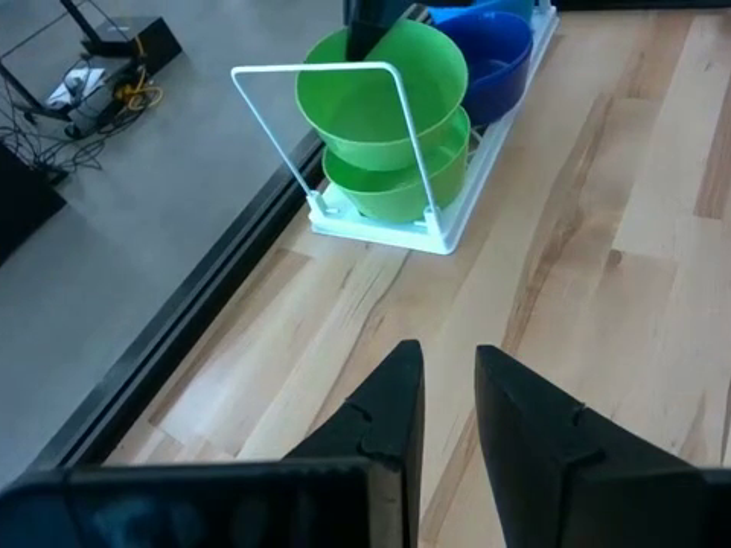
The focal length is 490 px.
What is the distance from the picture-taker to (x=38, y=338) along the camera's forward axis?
1.887 m

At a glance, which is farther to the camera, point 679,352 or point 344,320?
point 344,320

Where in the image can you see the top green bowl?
(379,89)

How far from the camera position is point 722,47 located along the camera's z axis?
1.360 feet

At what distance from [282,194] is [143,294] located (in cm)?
157.1

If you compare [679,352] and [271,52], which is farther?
[271,52]

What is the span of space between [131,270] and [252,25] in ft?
6.204

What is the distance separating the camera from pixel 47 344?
72.95 inches

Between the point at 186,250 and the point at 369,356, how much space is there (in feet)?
5.680

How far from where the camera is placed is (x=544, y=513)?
65mm

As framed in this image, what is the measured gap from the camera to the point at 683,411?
0.253 m

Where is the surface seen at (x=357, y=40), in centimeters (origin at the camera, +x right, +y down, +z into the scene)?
(-0.5, -16.6, 35.2)

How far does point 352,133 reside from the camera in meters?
0.345

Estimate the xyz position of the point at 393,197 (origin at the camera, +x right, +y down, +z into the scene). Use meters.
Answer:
(0.021, -0.056, 0.358)

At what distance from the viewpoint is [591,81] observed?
445mm

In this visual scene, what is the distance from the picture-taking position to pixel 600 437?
6.3 centimetres

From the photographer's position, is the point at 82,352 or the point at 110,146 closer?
the point at 82,352

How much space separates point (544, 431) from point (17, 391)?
6.897ft
